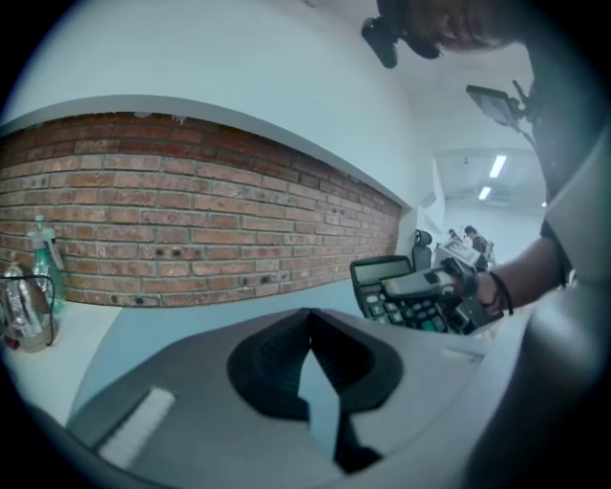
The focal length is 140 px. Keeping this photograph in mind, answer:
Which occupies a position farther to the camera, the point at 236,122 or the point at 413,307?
the point at 236,122

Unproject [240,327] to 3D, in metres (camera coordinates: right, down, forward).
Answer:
(-0.041, 0.053, 0.076)

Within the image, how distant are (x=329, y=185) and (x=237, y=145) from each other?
49.2 cm

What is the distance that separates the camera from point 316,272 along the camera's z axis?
0.785 metres

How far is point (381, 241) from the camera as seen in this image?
1.233 meters

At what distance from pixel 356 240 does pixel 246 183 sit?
2.526 ft

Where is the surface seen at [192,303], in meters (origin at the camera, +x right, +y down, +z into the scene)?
(-0.428, 0.230, 0.429)

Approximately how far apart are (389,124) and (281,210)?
1137mm

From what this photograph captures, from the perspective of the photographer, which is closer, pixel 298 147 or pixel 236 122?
pixel 236 122

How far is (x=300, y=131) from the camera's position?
44.9 cm

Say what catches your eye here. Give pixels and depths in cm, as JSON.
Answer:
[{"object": "calculator", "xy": [376, 272], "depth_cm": 21.0}]

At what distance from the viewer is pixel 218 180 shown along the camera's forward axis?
439mm

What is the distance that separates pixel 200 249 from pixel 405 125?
6.549 ft

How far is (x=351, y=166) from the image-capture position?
66.1 cm

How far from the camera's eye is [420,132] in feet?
3.964

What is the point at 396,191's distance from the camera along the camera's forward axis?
100.1cm

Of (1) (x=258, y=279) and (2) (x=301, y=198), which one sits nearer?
(1) (x=258, y=279)

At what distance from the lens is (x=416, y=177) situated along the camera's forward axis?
4.210 feet
